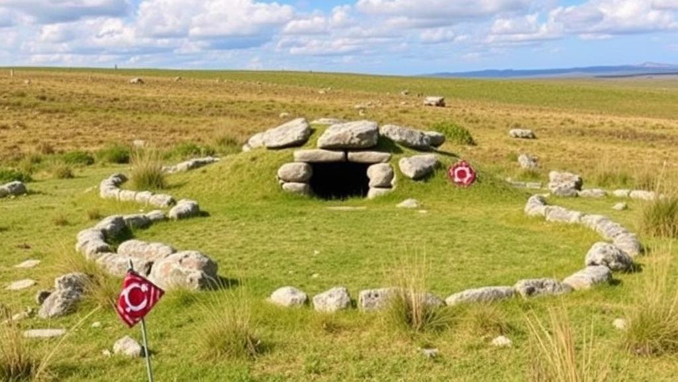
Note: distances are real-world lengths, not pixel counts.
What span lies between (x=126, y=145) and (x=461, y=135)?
44.4ft

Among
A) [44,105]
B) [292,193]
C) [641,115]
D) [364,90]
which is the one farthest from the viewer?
[364,90]

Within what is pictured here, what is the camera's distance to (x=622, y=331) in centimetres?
762

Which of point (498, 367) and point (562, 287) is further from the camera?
point (562, 287)

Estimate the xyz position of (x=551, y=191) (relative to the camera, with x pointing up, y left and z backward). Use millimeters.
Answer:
(-23, -4946, -17875)

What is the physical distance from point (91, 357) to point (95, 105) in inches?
1617

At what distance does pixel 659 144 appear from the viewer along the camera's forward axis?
113 feet

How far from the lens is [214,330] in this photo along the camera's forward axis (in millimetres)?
7453

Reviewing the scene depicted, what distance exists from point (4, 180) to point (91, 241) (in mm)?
10529

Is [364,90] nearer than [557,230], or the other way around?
[557,230]

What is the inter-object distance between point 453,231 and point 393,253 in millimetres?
2154

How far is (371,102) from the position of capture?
56.7 m

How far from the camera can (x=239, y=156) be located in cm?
1812

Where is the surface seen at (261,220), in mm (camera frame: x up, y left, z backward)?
(-557, 1470, -14492)

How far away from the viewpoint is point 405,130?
740 inches

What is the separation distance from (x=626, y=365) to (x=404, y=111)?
43214mm

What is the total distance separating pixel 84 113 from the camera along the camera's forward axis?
1666 inches

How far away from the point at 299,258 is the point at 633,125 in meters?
38.8

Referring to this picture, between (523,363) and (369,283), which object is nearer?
(523,363)

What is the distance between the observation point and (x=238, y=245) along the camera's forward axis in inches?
485

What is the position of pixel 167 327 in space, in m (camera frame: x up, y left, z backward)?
(-1.47, 1.85, -8.27)

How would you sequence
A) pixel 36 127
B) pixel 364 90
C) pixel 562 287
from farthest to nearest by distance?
1. pixel 364 90
2. pixel 36 127
3. pixel 562 287

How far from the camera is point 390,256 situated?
11.3 meters
